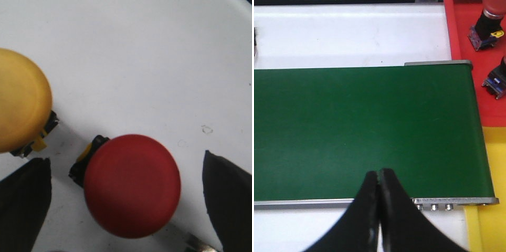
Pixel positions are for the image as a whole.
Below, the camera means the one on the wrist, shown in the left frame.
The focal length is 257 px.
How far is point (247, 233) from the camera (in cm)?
8.3
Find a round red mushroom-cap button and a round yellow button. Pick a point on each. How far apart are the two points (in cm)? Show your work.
Round red mushroom-cap button: at (131, 184), depth: about 9.7 cm
Round yellow button: at (2, 100), depth: about 9.0 cm
Offset across the image: about 5.5 cm
Depth offset = 9.7 - 9.0 = 0.7 cm
Distance = sqrt(offset across the image^2 + depth offset^2) = sqrt(5.5^2 + 0.7^2) = 5.5 cm
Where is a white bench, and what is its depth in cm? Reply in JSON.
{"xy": [168, 63], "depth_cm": 19.5}
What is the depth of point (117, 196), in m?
0.095
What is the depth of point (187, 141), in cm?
18.9
